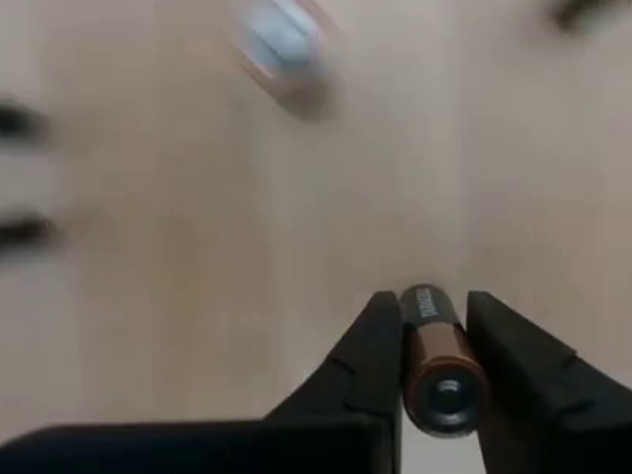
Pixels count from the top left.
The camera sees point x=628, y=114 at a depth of 119 mm.
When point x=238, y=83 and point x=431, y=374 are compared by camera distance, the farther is point x=238, y=83.
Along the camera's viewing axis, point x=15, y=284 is 131 mm out.
